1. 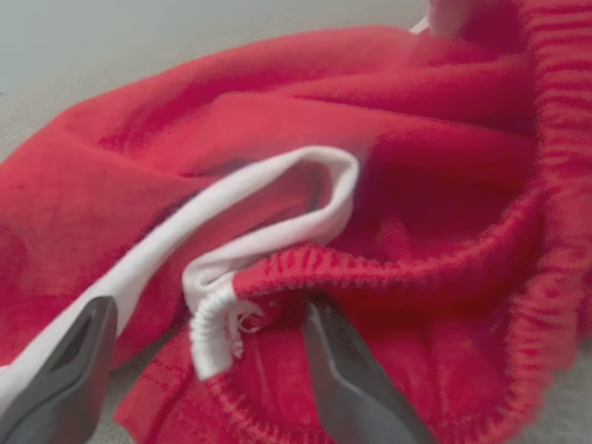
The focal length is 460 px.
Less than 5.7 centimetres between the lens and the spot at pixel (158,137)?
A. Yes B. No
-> B. No
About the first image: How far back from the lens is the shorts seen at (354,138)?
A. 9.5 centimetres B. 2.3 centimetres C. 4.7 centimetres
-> A. 9.5 centimetres
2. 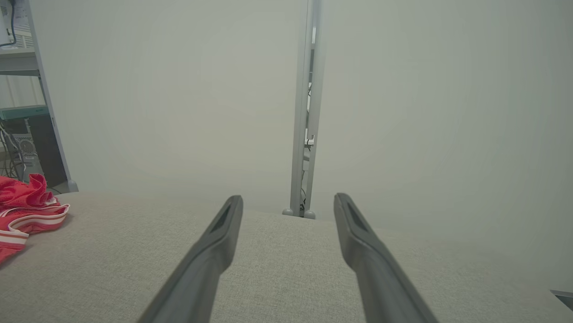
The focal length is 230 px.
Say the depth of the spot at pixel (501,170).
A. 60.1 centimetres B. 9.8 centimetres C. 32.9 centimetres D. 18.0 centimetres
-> A. 60.1 centimetres
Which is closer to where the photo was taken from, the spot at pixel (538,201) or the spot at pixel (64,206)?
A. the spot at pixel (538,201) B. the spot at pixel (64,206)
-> B. the spot at pixel (64,206)
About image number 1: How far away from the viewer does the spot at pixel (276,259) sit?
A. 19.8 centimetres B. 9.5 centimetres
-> B. 9.5 centimetres
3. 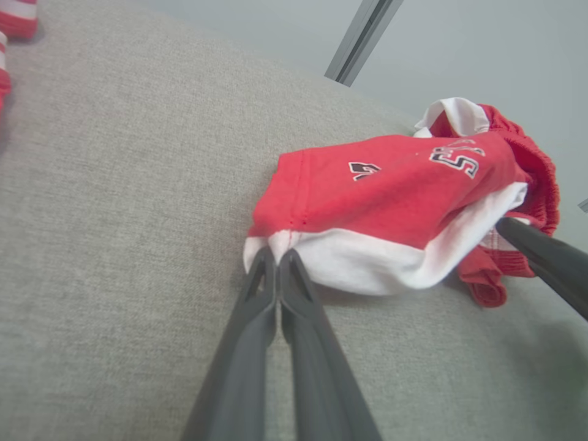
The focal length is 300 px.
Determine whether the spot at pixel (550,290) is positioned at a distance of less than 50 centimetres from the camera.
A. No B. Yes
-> B. Yes
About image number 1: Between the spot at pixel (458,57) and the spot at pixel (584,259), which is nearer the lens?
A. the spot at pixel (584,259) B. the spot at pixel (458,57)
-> A. the spot at pixel (584,259)
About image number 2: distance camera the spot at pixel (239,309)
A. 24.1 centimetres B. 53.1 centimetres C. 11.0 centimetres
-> A. 24.1 centimetres
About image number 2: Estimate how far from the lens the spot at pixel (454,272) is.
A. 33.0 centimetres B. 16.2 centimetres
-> A. 33.0 centimetres
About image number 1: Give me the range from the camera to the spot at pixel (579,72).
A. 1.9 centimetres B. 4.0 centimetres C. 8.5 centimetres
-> C. 8.5 centimetres
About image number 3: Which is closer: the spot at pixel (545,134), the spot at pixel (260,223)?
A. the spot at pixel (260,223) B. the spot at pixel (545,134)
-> A. the spot at pixel (260,223)
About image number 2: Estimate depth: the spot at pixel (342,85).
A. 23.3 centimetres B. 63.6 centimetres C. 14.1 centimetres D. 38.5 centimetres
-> B. 63.6 centimetres
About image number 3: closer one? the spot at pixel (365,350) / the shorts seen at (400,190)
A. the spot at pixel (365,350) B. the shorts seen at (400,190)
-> B. the shorts seen at (400,190)
